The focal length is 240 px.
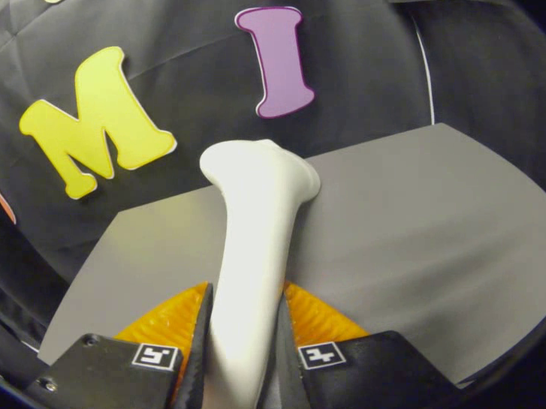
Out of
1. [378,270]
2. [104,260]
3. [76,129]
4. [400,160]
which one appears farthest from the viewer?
[76,129]

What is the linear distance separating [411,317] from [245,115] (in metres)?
0.500

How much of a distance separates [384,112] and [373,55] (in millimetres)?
162

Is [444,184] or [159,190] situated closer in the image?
[444,184]

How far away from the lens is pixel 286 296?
0.404 feet

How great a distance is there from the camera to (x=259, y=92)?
45.4 cm

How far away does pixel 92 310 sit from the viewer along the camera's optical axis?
16.2 cm

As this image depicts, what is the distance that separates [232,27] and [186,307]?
51.8 centimetres

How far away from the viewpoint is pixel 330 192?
0.653ft

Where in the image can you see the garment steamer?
(248,260)

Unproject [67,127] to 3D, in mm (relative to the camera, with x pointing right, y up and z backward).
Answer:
(-476, 200, -381)

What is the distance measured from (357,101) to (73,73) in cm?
65.3

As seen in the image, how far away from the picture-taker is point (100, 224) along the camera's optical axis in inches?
22.19

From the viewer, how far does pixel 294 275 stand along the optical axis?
5.80 inches

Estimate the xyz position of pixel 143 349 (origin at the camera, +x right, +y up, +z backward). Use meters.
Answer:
(-0.045, -0.063, -0.063)

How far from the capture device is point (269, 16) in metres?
0.336

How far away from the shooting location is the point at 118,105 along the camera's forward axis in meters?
0.395

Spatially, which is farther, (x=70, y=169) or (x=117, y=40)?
(x=70, y=169)
